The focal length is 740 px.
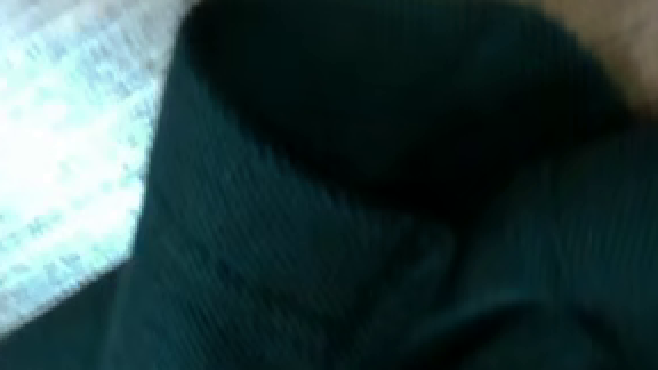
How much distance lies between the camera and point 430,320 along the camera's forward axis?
3.74 inches

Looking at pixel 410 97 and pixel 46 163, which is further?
pixel 46 163

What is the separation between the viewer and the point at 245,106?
0.096 metres

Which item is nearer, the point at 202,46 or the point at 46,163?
the point at 202,46

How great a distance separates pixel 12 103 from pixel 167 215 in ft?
0.146

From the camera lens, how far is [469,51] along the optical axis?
0.092m

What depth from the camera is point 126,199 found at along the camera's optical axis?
120 mm

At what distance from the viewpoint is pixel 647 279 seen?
8.6 cm

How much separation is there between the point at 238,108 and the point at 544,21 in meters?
0.038

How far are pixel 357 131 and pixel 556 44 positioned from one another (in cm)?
2.6

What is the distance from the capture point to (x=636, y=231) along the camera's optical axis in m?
0.085

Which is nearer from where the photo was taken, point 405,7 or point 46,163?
point 405,7

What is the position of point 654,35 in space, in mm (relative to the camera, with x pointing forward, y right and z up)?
(89, 37, 17)

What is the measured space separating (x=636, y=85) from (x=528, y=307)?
0.029 meters

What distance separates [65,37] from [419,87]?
5.7 centimetres

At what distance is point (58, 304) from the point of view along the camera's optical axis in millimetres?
131

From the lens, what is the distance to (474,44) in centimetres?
9.2

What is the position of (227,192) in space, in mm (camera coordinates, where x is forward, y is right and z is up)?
(91, -13, -1)

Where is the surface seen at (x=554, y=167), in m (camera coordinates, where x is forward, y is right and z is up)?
(0.089, 0.026, 0.002)

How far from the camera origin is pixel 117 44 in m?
0.112
